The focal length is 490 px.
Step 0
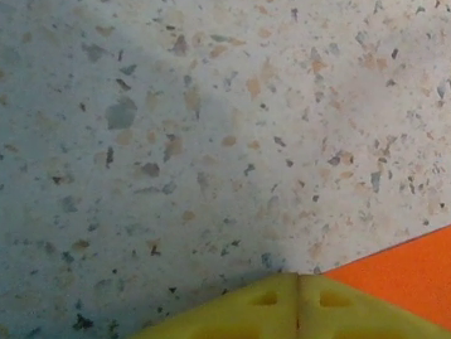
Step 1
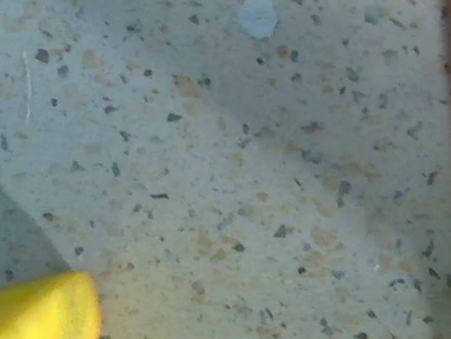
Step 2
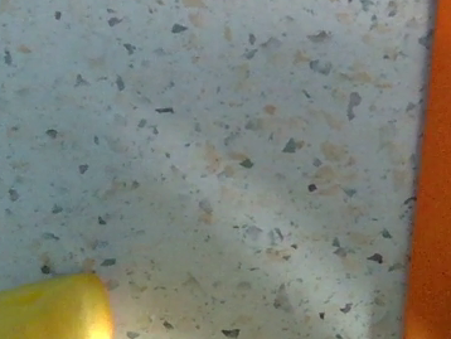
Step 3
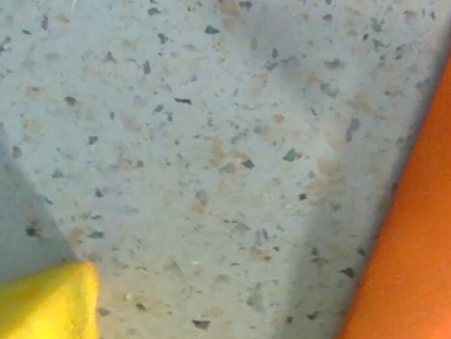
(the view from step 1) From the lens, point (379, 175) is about 91 millimetres away.
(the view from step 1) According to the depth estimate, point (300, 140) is 92 millimetres from the camera.
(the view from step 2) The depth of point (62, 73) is 93 millimetres.
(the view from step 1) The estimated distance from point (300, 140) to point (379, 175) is 17 millimetres.
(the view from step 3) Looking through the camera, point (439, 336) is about 102 millimetres away.
